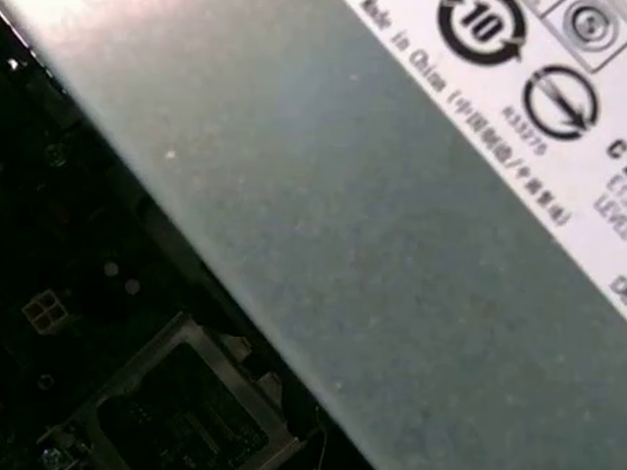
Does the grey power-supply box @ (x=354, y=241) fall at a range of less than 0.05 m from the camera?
Yes.

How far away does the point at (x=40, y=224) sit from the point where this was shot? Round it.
Somewhere near 17 cm.

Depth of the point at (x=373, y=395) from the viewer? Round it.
Close to 3 cm.

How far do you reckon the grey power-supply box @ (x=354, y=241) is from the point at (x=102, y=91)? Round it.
About 2 cm, straight-line.

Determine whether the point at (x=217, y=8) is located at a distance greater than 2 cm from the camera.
Yes.

